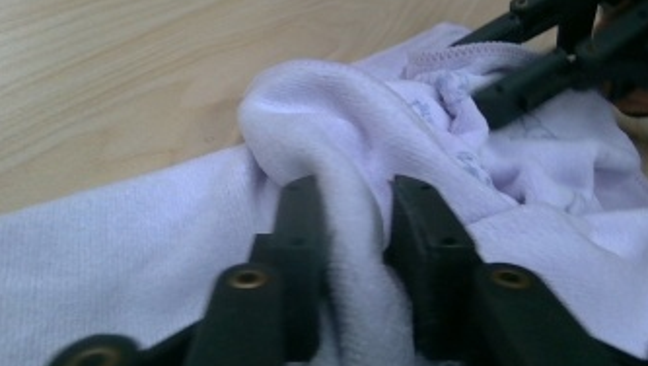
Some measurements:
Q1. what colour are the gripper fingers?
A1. The gripper fingers are black.

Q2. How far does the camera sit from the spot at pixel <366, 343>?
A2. 8 centimeters

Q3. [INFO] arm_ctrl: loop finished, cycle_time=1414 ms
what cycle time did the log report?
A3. The log reported a cycle time of 1414 ms.

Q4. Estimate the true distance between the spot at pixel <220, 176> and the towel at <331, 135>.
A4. 4 centimeters

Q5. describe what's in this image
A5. A wrist-camera view shows black gripper fingers around a fold of pale lavender-white fabric on a light wood-grain surface, with another black gripper-like tool at the upper right.

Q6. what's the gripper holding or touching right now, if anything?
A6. It has a fold of soft, pale fabric between its fingers.

